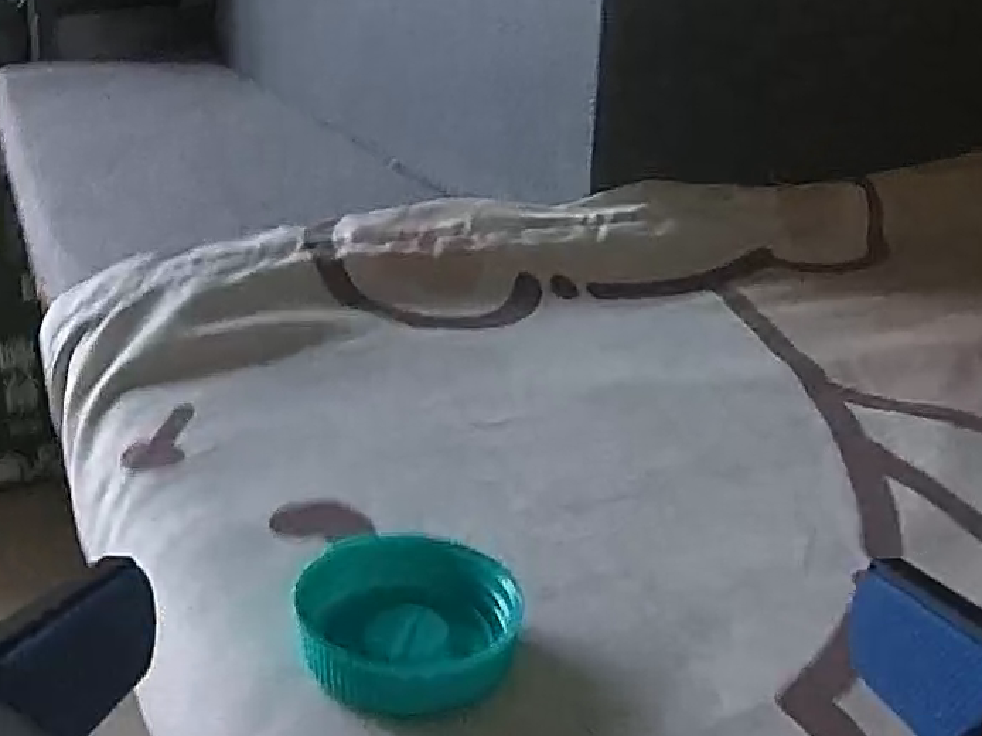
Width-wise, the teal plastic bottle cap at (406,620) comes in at 0.05 metres.
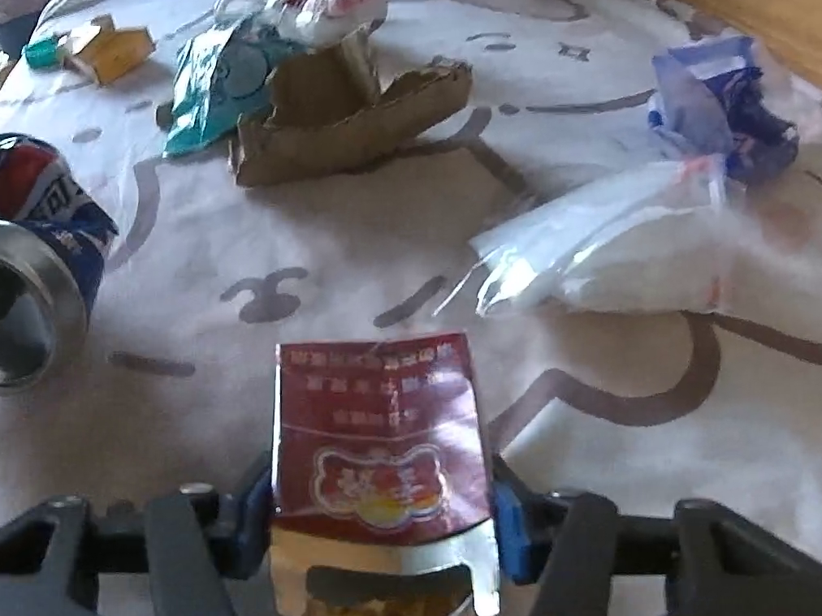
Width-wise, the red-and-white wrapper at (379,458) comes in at 0.04 metres.
